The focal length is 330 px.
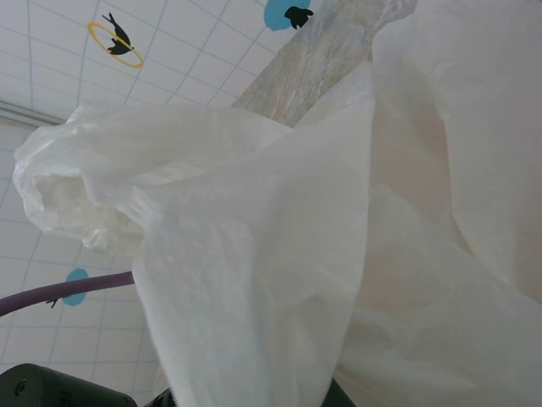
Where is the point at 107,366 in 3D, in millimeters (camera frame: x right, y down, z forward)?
(-376, 365, 737)

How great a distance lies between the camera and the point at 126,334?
0.777 meters

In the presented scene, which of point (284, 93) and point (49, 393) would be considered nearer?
point (49, 393)

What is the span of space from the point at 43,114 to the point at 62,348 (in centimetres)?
54.2

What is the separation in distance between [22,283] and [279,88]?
26.51 inches

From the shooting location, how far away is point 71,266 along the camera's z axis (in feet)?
2.488

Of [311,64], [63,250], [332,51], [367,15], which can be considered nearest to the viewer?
[367,15]

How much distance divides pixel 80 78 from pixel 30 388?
69.9cm

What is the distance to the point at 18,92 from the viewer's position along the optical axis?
725mm

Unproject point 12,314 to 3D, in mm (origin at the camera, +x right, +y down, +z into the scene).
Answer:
(-541, 227, 677)

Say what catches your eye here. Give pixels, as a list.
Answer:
- plastic bag [254,254]

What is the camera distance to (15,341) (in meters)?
0.667

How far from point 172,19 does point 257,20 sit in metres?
0.142

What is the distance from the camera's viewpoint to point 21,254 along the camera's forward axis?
2.341ft

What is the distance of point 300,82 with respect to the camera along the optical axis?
48.3 centimetres

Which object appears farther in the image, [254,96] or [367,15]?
[254,96]

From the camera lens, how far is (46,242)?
2.442 feet

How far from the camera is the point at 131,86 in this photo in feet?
2.289
